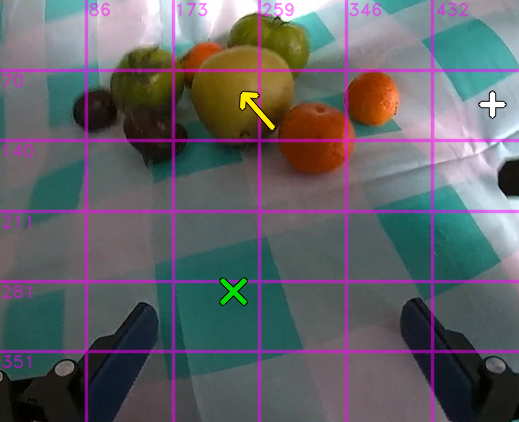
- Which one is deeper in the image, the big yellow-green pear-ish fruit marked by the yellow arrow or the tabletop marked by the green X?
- the big yellow-green pear-ish fruit
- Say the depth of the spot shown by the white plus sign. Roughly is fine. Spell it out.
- fifteen centimetres
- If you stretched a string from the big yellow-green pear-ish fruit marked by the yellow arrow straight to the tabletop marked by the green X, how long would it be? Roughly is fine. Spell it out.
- ten centimetres
